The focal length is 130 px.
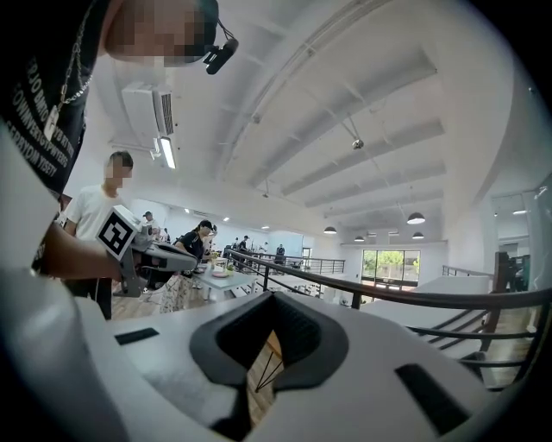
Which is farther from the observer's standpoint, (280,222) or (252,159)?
(280,222)

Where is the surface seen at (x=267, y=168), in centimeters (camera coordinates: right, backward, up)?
(-23.3, -380.0, 172.8)

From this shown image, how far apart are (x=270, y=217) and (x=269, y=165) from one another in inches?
77.35

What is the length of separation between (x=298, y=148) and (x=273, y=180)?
186.3cm

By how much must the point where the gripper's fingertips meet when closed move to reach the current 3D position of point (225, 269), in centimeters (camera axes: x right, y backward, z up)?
(-78.9, -184.0, -66.2)

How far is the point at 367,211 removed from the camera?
15.312 ft

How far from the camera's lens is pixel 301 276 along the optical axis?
1.329 meters

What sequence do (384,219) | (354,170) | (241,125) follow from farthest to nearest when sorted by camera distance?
(384,219)
(354,170)
(241,125)

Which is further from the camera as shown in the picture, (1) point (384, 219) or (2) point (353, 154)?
(1) point (384, 219)

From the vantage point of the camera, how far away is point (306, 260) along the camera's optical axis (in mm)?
6047

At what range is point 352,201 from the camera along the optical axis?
4.725 m

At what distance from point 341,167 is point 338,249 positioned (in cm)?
462.8

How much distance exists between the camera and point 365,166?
299.0cm

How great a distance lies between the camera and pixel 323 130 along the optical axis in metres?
2.114

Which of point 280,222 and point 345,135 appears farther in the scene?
point 280,222

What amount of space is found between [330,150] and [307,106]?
1.349m

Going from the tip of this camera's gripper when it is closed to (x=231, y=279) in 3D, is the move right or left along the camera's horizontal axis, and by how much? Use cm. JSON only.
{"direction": "left", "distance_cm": 58.7}

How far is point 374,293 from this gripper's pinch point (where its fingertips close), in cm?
99.3

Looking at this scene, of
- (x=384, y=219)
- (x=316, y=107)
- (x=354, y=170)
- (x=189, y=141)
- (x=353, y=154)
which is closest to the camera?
(x=316, y=107)

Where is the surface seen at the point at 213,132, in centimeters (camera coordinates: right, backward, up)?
(-134.7, -232.5, 201.6)

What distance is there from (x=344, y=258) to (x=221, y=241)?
6.255 meters

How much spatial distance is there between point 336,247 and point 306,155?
5147mm

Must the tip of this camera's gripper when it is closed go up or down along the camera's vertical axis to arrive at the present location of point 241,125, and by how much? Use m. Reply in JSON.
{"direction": "up", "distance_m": 1.960}

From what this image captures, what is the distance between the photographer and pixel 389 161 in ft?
8.240

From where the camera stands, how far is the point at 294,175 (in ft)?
13.495

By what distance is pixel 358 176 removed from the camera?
348.1cm

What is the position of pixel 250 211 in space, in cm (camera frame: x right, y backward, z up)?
(-89.7, -462.7, 50.4)
